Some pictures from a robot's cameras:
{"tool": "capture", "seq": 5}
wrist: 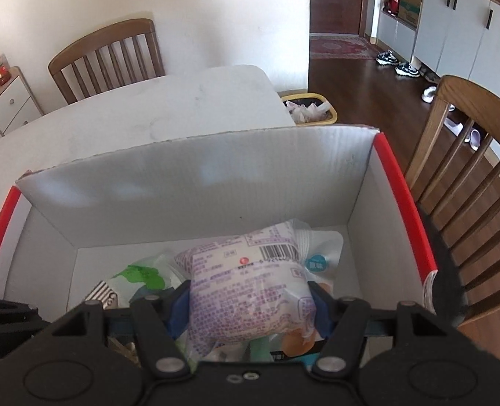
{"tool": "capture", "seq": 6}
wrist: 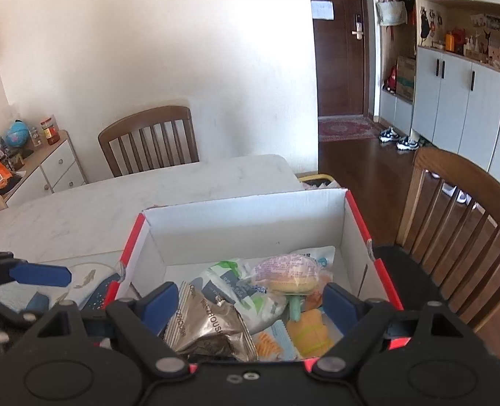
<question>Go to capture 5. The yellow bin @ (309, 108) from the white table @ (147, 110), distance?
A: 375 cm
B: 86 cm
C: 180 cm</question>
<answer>B: 86 cm</answer>
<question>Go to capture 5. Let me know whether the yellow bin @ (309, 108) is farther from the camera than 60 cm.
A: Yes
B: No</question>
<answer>A: Yes</answer>
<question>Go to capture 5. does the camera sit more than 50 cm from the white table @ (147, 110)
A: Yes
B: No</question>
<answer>B: No</answer>
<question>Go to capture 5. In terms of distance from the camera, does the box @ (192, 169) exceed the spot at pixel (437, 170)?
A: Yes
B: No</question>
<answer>B: No</answer>
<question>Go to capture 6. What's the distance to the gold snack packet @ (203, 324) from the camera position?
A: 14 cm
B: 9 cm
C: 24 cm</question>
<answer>C: 24 cm</answer>
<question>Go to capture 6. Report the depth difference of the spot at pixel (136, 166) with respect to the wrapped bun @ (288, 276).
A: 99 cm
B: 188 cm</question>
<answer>A: 99 cm</answer>
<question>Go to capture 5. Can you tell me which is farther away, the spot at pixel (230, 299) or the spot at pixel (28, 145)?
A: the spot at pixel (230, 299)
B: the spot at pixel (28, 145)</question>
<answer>B: the spot at pixel (28, 145)</answer>
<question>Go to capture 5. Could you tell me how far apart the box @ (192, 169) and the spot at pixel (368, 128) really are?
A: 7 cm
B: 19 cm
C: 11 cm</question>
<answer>C: 11 cm</answer>
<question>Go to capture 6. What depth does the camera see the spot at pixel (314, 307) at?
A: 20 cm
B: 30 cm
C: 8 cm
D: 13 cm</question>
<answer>B: 30 cm</answer>
